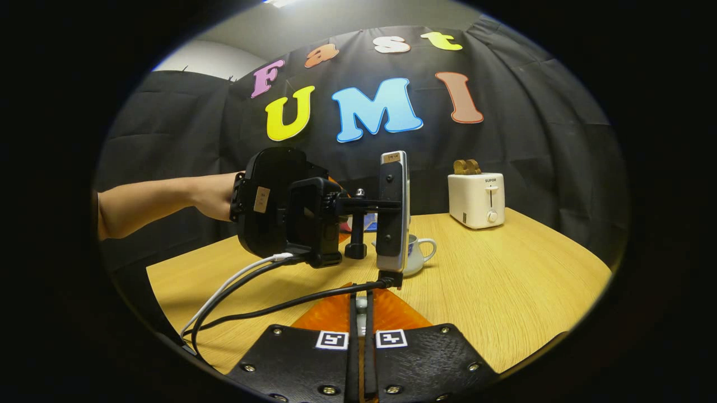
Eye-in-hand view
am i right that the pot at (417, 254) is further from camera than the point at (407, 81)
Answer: no
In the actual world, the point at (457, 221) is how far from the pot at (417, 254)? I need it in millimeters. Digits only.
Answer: 326
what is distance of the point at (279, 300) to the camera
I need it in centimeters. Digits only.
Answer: 23.2
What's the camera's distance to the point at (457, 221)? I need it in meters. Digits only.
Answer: 0.517
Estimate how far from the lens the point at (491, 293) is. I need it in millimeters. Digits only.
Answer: 170
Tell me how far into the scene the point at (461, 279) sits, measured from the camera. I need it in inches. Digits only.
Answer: 9.0
